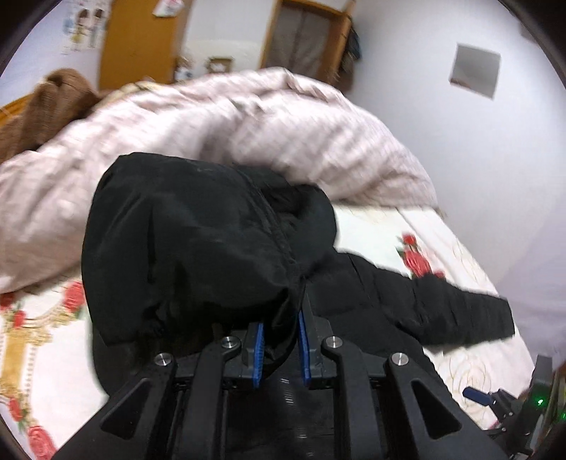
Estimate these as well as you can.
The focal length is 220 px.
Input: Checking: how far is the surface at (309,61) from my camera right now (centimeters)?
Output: The distance from the camera to the surface at (309,61) is 216.8 cm.
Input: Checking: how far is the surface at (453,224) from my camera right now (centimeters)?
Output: The distance from the camera to the surface at (453,224) is 108.1 cm.
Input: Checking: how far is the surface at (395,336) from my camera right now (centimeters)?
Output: The distance from the camera to the surface at (395,336) is 25.9 cm.
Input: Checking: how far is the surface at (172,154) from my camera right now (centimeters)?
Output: The distance from the camera to the surface at (172,154) is 32.7 cm.
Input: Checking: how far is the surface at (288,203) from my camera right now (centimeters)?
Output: The distance from the camera to the surface at (288,203) is 41.5 cm.
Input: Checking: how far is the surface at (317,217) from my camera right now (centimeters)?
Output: The distance from the camera to the surface at (317,217) is 35.3 cm.
